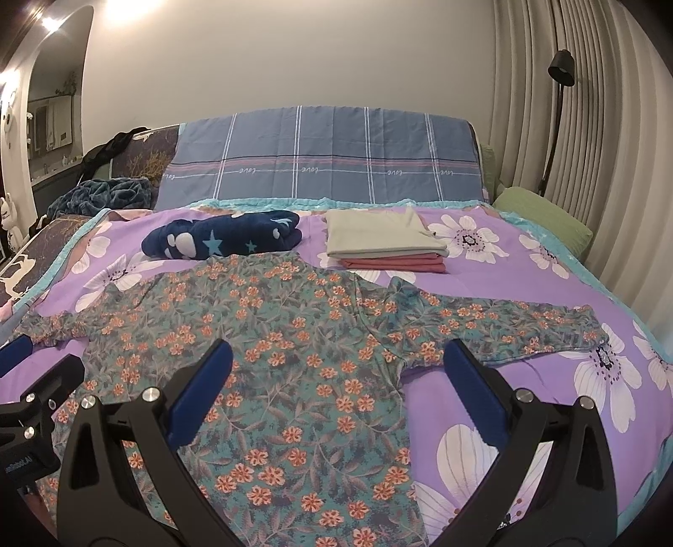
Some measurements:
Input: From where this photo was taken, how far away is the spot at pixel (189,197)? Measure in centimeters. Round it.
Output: 87
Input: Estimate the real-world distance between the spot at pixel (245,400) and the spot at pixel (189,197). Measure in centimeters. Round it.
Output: 89
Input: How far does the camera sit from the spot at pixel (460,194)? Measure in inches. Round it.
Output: 41
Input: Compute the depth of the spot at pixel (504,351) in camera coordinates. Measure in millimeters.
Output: 261
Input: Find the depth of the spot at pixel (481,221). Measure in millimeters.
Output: 751
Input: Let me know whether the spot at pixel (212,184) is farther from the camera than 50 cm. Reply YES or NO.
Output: YES
